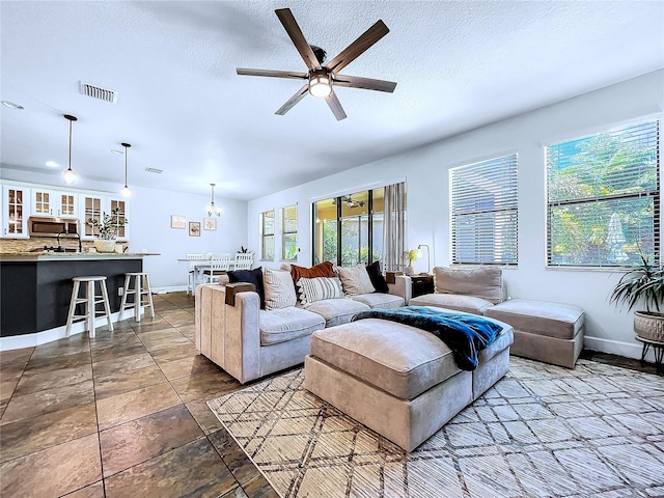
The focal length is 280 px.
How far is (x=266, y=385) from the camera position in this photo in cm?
222

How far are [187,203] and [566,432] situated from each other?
8492mm

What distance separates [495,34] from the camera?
2.16 m

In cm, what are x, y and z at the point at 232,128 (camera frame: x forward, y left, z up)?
(375, 134, 163)

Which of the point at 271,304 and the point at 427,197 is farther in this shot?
the point at 427,197

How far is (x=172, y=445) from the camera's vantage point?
1.53 metres

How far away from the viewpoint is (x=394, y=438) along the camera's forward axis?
4.88 feet

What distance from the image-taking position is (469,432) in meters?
1.64

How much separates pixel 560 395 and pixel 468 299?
134cm

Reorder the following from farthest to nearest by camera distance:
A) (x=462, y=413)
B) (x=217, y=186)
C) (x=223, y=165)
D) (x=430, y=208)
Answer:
(x=217, y=186) → (x=223, y=165) → (x=430, y=208) → (x=462, y=413)

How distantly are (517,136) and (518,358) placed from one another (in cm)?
266

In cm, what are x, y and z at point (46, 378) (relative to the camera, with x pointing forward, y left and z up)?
(235, 241, -109)

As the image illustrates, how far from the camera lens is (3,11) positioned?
1895 millimetres

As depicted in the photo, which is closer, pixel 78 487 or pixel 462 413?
pixel 78 487

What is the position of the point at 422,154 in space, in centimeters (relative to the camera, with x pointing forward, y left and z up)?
(454, -148, 155)

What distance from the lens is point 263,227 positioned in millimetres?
8539

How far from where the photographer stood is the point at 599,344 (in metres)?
2.95

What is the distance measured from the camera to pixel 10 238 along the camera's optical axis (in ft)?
17.1

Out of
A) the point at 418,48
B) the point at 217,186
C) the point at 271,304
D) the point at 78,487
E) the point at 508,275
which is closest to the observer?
the point at 78,487

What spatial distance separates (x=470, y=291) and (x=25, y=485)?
12.8ft

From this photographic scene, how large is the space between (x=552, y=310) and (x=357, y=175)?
3954 mm

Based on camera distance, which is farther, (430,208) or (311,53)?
(430,208)

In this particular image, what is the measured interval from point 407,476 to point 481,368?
993 mm
